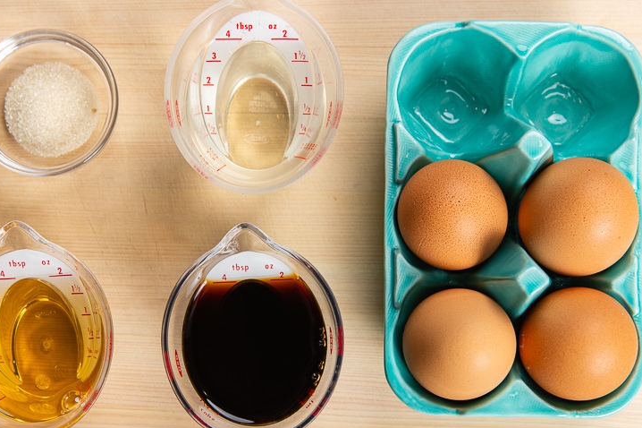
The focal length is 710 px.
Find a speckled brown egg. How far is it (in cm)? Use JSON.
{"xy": [578, 217], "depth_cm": 23.3}
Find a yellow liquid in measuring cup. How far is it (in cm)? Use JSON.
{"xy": [30, 354], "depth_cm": 27.6}
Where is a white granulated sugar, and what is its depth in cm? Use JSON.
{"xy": [51, 109], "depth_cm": 27.9}
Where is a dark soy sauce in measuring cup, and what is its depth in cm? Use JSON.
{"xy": [254, 347], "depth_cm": 26.0}
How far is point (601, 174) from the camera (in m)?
0.236
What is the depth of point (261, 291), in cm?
26.3
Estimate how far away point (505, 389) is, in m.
0.248
